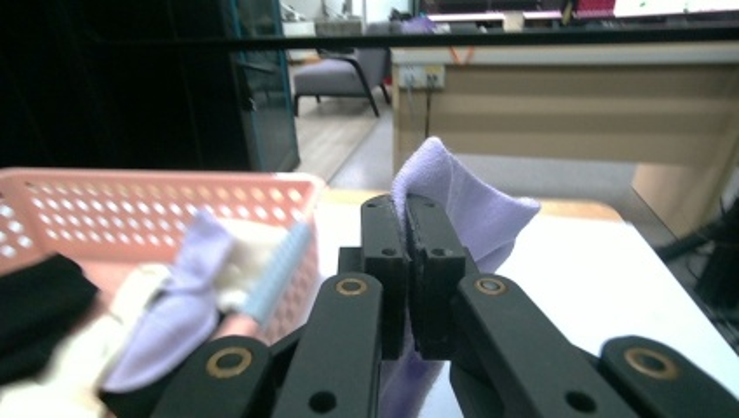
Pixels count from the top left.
nearest pick (the point at (x=257, y=67), the point at (x=335, y=63)): point at (x=257, y=67)
the point at (x=494, y=32) range from camera (m): 0.97
the point at (x=506, y=148) depth estimate (m): 1.46
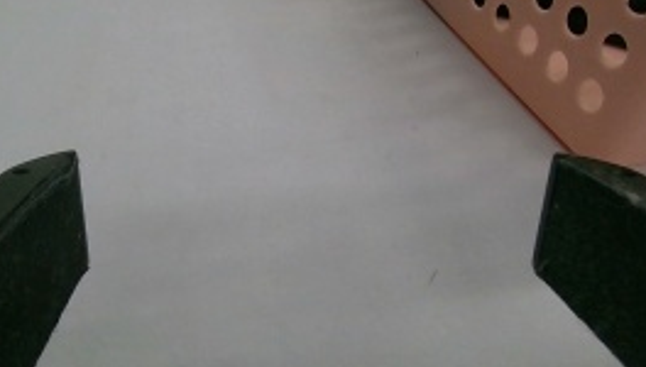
nearest pick (the point at (x=632, y=81), the point at (x=267, y=331)): point at (x=267, y=331)
the point at (x=287, y=260) range from camera (m): 0.16
the point at (x=128, y=363) depth estimate (m): 0.13
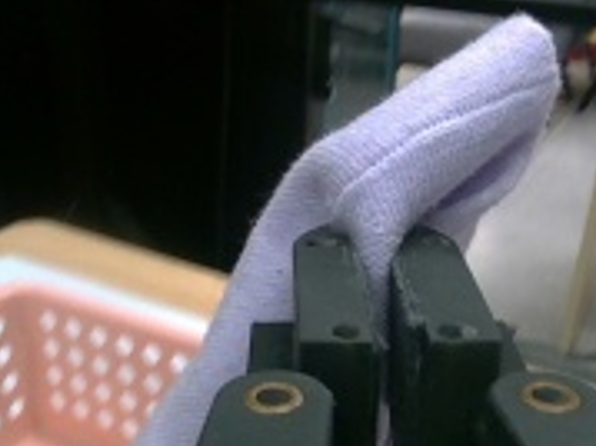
nearest pick (the point at (x=417, y=347), the point at (x=71, y=307)): point at (x=417, y=347)
the point at (x=158, y=271) range from camera (m): 0.56
the point at (x=431, y=304) depth estimate (m): 0.08
